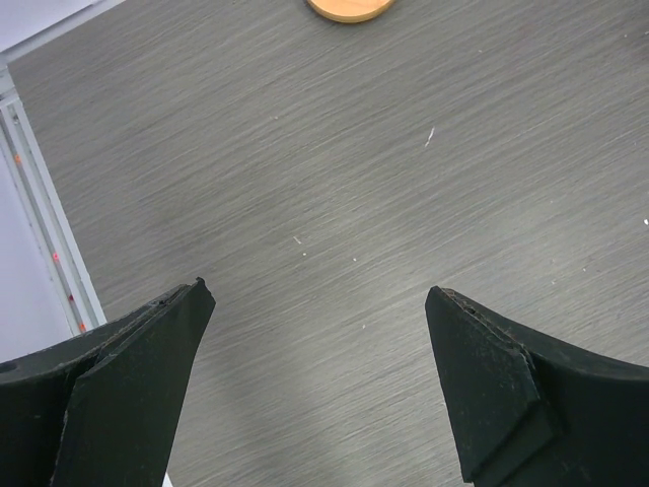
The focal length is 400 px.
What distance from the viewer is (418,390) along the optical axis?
16.53 inches

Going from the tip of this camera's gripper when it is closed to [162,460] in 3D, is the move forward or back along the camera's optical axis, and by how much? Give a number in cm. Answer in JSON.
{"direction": "back", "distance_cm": 3.8}

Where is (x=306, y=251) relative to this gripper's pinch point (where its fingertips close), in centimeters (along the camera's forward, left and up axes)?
(29.5, 1.7, 1.2)

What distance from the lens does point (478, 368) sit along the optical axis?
0.340ft

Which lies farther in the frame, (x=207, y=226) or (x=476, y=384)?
(x=207, y=226)

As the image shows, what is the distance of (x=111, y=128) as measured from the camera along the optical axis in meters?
0.48

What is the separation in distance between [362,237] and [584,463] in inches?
14.76

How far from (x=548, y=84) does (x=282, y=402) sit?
453 millimetres

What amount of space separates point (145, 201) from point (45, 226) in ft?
0.47

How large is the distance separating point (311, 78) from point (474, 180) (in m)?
0.22

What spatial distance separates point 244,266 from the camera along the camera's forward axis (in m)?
0.45

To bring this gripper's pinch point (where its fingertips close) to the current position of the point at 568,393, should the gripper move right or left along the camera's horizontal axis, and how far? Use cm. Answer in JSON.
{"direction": "right", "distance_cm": 4.5}

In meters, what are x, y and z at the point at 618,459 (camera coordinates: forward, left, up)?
(0.060, -0.045, -0.033)

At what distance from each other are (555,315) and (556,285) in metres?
0.03

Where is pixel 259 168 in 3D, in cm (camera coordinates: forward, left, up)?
(45.7, 7.6, 8.8)

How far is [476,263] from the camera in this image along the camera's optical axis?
425 millimetres

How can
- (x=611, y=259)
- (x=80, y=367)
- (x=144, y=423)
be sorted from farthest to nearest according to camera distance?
(x=611, y=259), (x=144, y=423), (x=80, y=367)

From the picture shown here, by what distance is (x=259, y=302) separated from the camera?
0.44 m

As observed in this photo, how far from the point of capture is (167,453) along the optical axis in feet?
0.38

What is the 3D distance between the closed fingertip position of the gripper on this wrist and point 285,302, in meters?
0.30

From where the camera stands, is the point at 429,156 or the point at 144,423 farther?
the point at 429,156

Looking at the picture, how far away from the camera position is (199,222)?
18.06 inches

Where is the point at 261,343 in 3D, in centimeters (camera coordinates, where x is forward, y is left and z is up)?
(44.0, 7.1, -10.8)

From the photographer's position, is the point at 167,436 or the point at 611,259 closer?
the point at 167,436

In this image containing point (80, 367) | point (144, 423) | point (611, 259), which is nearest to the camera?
point (80, 367)

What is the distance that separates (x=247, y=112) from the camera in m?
0.46

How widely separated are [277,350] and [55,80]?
435mm
